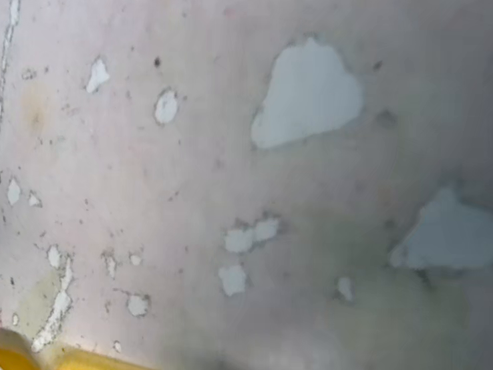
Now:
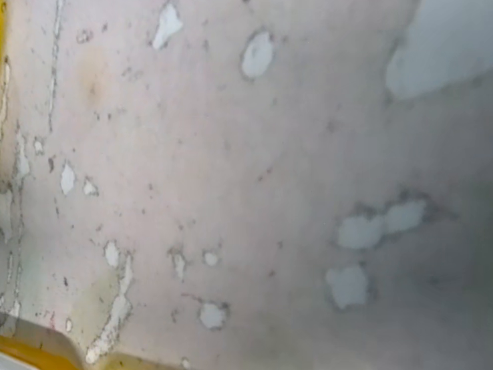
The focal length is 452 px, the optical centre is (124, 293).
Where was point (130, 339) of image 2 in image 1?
[71, 328]
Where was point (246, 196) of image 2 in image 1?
[160, 212]
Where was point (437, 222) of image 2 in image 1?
[286, 234]
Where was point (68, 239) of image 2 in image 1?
[14, 244]
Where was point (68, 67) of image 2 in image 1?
[14, 97]
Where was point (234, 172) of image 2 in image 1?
[151, 193]
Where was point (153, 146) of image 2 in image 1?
[88, 169]
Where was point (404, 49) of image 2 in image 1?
[261, 114]
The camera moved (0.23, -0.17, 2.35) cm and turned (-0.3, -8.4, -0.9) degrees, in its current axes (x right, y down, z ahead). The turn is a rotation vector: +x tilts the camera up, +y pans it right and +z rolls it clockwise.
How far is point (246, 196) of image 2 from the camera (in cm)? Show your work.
Same point in image 1: (160, 212)
Lens distortion: small, but non-square pixels can throw off triangulation
Depth ≈ 8.7 cm
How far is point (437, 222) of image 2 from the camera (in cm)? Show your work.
Same point in image 1: (286, 234)
Lens distortion: small
With the camera's turn undone = (286, 234) rotated by (0.3, 8.4, 0.9) degrees = (367, 231)
Shift in x = 367 - 437 = -70 px
Pixels from centre = 367 - 124 = 243 px
Depth = (focal length × move right - pixels from centre × move ahead) / shift = (452 × 0.23 - 243 × 2.35) / (-70) = (103.96 - 571.05) / (-70) = -467.09 / (-70) = 6.7 cm
